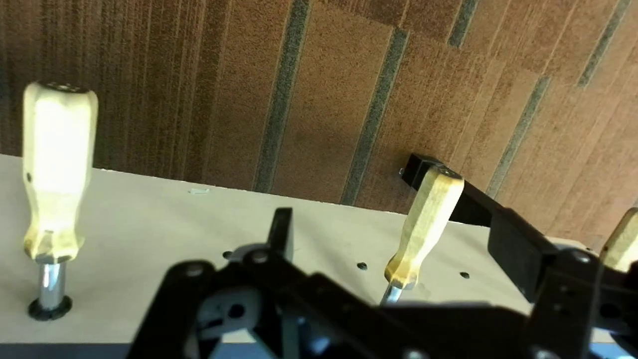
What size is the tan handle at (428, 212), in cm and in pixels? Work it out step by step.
Actual span ~ 12.5 cm
Edges: (394, 286), (449, 170)
Span in pixels = sqrt((449 - 394)**2 + (286 - 170)**2) = 128 px
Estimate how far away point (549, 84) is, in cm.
135.8
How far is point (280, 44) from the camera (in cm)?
103.3
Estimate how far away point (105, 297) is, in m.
0.310
